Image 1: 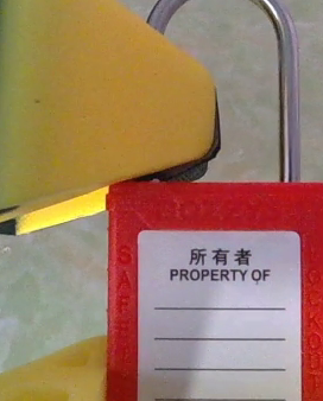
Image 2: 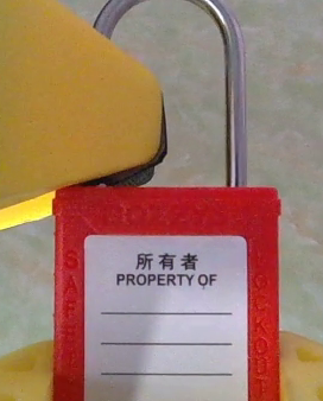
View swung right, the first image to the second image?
yes
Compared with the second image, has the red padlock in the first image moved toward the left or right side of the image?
right
